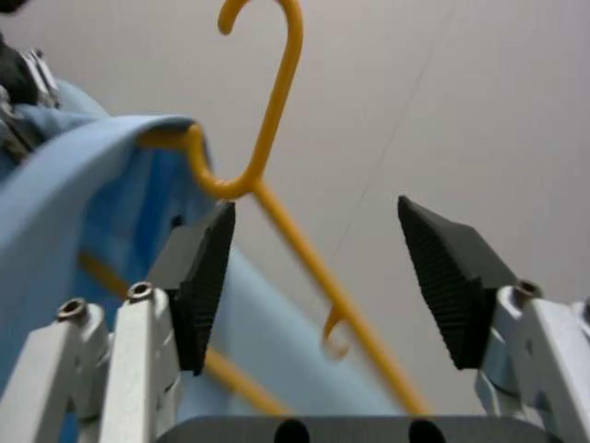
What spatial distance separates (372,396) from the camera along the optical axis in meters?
0.58

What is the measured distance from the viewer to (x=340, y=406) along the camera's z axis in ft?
1.73

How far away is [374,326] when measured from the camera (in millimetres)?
622

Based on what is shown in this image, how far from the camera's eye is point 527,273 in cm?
52.7
